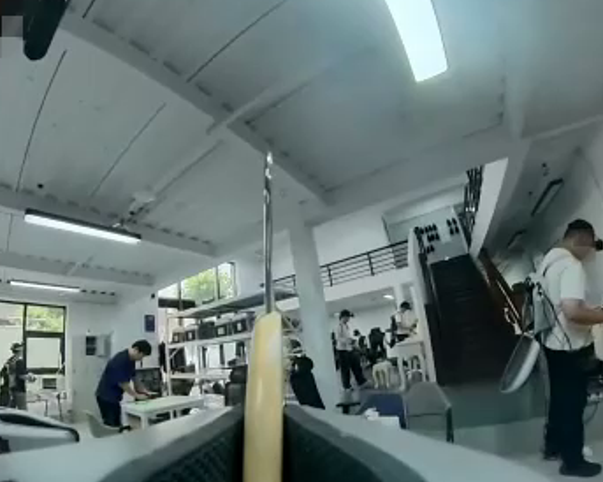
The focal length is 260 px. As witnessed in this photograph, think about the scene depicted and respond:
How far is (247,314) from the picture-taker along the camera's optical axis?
274.1 cm

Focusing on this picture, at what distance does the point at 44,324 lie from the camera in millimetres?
3805

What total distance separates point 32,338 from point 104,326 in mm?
1603

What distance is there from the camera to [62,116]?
1.36 meters

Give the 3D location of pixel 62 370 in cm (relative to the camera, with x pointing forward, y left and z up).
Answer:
(374.3, 488.9, -253.7)

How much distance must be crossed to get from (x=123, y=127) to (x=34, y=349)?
532.9 cm

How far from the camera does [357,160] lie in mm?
2579

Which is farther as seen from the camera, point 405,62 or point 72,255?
point 72,255

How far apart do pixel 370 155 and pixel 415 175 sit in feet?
1.63

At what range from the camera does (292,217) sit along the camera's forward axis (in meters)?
3.17

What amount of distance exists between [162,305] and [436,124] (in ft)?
17.99

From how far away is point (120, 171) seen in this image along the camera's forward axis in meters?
2.03

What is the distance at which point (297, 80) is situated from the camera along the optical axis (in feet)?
4.88

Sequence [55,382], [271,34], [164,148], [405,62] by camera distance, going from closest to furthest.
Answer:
[271,34]
[405,62]
[164,148]
[55,382]

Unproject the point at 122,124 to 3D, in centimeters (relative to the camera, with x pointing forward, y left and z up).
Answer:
(160.4, 124.6, 88.2)

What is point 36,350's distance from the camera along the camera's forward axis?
11.428ft

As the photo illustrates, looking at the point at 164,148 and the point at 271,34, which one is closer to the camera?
the point at 271,34

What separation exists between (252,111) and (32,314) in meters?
5.89

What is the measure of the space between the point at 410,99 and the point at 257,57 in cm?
117.4

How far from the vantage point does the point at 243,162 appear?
2.33 meters

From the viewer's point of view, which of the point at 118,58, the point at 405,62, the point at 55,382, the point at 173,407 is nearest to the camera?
the point at 118,58

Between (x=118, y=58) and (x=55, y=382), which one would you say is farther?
(x=55, y=382)

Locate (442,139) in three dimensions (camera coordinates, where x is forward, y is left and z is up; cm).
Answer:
(239.8, -134.0, 97.9)
